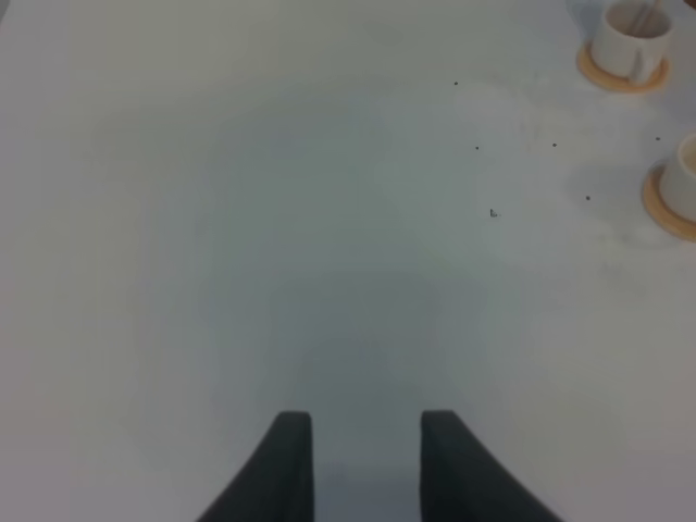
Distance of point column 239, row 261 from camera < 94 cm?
yes

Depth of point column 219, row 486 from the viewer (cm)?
30.8 cm

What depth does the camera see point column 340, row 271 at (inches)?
14.6 in

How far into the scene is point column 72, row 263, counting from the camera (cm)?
38.7 cm

